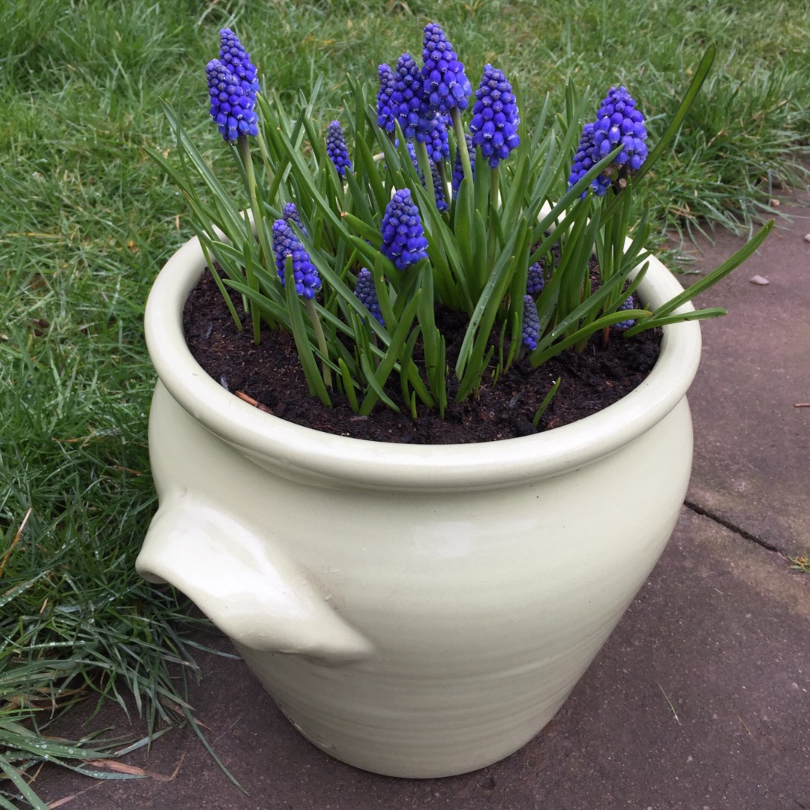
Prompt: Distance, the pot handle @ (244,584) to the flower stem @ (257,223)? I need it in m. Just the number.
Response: 0.194

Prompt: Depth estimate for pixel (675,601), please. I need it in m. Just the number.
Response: 0.874

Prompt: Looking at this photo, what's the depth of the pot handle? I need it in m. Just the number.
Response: 0.581

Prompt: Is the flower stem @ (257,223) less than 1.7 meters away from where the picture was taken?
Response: Yep.

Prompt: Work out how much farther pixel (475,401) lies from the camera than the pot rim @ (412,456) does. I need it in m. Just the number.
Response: 0.090

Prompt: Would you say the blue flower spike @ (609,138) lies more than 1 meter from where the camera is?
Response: Nope.

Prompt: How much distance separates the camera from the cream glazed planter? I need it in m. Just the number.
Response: 0.573

